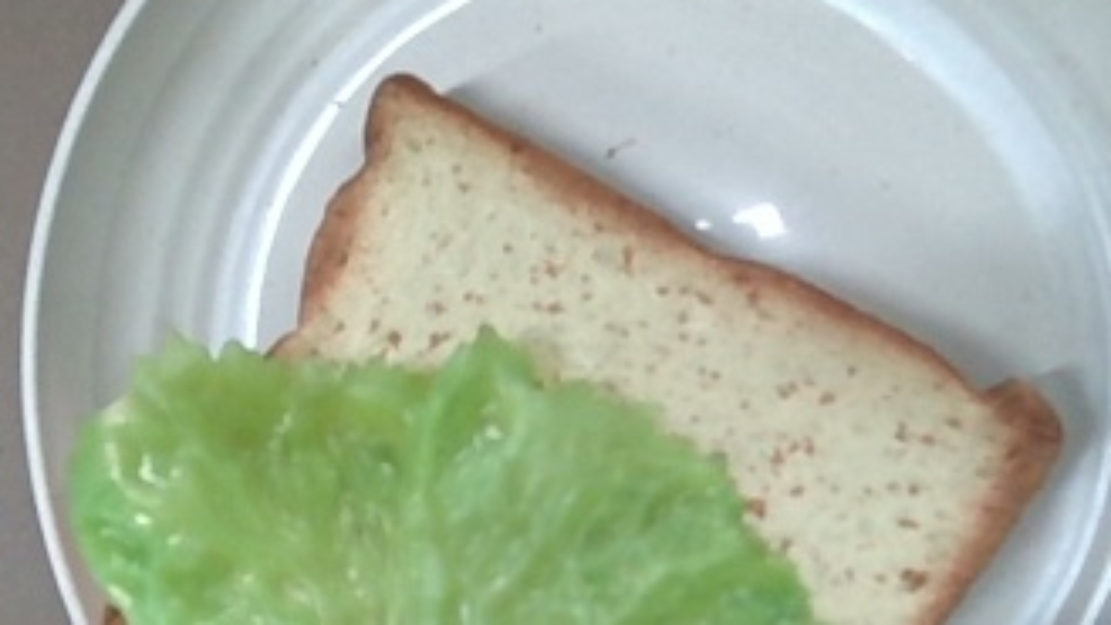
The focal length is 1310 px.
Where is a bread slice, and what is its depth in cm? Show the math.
Pixel: (764, 390)
Edge pixels: (357, 176), (971, 588)
Span in the image = √((971 - 357)² + (588 - 176)²) = 739 px
Physical span ≈ 11.2 cm
Distance from the camera = focal length · physical span / span in the image = 1310 · 11.2 / 739 = 19.9 cm
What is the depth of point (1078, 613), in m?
0.191
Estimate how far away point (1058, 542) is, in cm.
19.4
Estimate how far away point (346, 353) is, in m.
0.205
